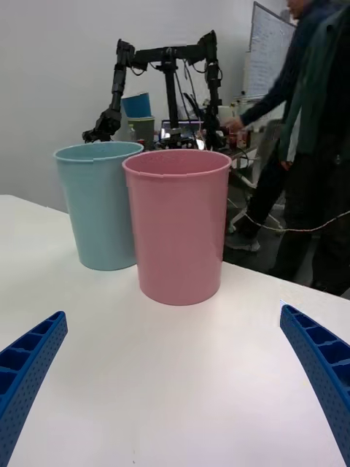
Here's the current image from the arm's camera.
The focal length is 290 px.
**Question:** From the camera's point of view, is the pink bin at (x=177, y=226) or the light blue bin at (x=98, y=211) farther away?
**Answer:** light blue bin

